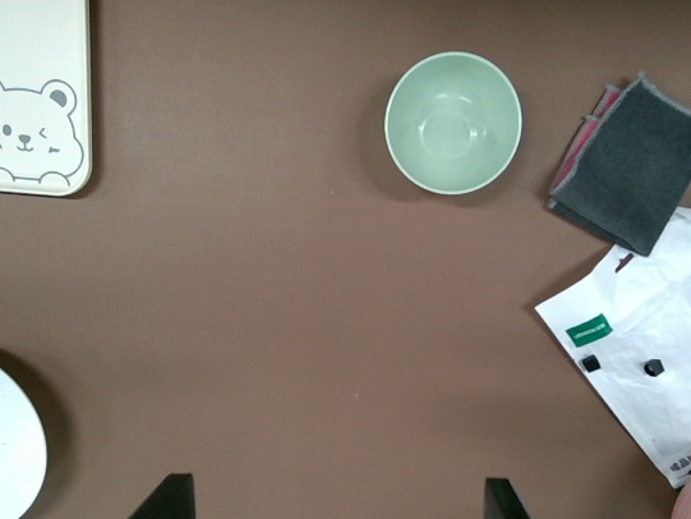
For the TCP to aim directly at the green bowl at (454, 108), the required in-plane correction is 9 cm to the right and 21 cm up.
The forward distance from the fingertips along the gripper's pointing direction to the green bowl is 33 cm.
